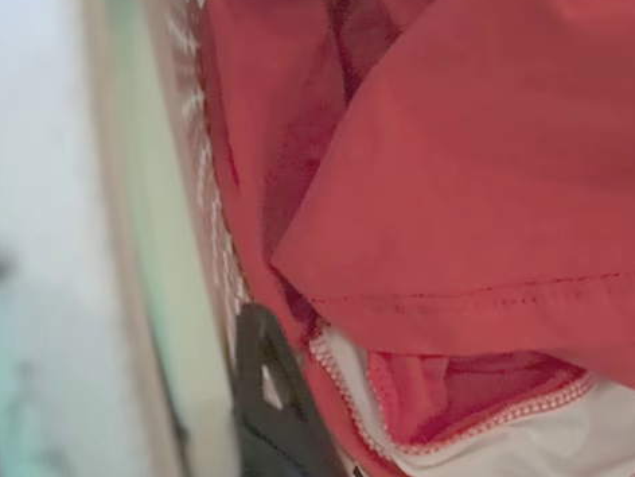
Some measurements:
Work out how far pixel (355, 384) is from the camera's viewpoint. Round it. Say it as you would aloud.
seventeen centimetres
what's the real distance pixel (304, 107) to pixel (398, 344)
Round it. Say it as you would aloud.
six centimetres
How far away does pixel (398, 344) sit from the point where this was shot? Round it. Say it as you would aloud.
sixteen centimetres
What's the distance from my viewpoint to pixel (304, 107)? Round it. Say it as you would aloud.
sixteen centimetres
